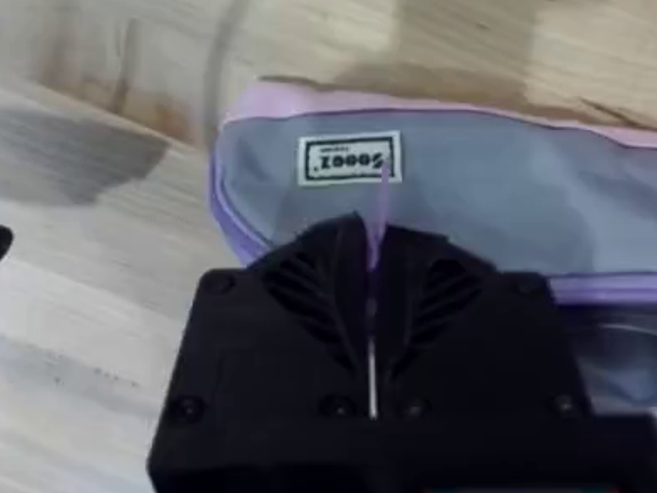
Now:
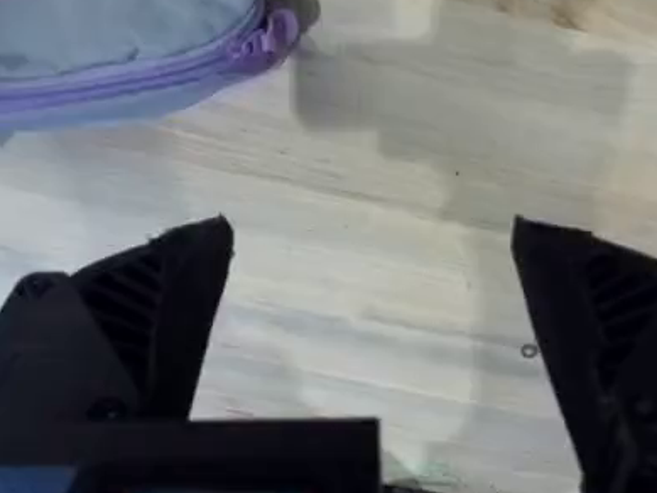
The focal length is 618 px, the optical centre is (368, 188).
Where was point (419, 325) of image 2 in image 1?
out of view
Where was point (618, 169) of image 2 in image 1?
out of view
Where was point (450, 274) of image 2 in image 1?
out of view
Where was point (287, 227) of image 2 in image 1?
hidden
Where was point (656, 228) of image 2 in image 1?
out of view
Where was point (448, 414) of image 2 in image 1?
out of view
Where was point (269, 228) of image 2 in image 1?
hidden
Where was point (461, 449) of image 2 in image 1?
out of view
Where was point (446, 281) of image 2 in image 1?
out of view
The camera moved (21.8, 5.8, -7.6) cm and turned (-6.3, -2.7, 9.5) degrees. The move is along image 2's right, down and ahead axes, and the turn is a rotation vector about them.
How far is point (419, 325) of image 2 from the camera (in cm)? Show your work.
Match in image 1: out of view, so can't triangulate
Depth ≈ 44.2 cm
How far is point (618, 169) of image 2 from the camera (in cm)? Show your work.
Match in image 1: out of view, so can't triangulate
Depth ≈ 39.1 cm
